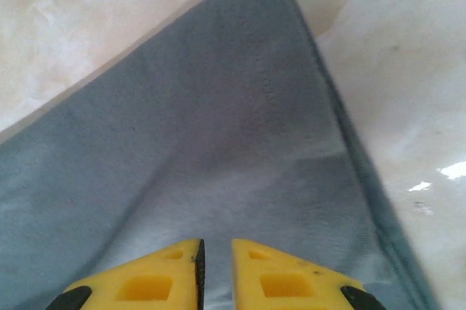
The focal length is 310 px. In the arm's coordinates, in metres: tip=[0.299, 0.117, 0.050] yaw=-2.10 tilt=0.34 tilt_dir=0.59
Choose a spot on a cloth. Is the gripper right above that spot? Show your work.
Cloth: pixel (207, 137)
Spot straight below the gripper: (247, 189)
Gap right in the picture ~ -0.018 m
Gap up in the picture ~ 0.022 m
Picture right, in the arm's axes = (cos(yaw), sin(yaw)) = (cos(-2.10), sin(-2.10)) = (-0.505, -0.863)
Picture up, in the arm's axes = (-sin(yaw), cos(yaw)) = (0.863, -0.505)
Move = gap right * picture right + gap up * picture up = -0.018 * (-0.505, -0.863) + 0.022 * (0.863, -0.505) = (0.028, 0.004) m
Target = tip + move = (0.299, 0.117) + (0.028, 0.004) = (0.327, 0.121) m
Distance to move = sqrt(0.028**2 + 0.004**2) = 0.028 m
Lined up (within 0.02 m)? 0.028 >= 0.02, so no
